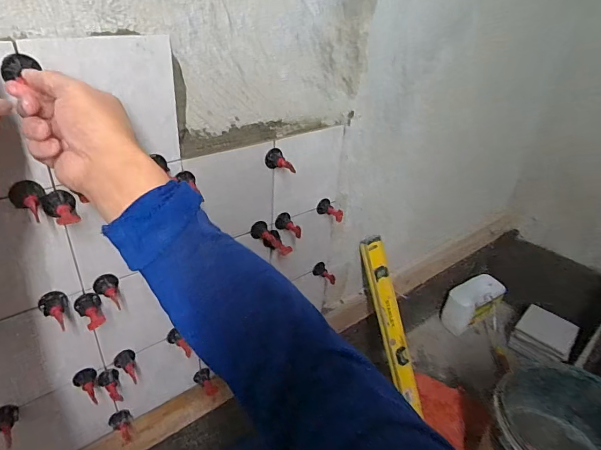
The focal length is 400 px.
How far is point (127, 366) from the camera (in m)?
0.59
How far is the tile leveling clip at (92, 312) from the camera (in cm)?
52.0
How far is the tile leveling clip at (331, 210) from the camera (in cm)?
73.3
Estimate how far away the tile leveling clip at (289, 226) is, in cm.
67.9
